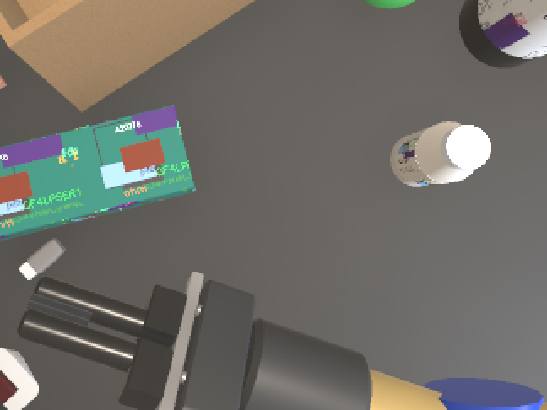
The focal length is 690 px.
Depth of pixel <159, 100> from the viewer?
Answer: About 22 inches.
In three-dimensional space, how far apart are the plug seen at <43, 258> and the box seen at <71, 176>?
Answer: About 4 inches.
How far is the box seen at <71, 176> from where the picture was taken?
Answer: About 18 inches.
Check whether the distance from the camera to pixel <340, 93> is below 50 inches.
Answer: Yes.
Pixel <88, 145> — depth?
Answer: About 18 inches.
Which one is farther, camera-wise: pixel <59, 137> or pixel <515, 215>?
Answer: Pixel <515, 215>.
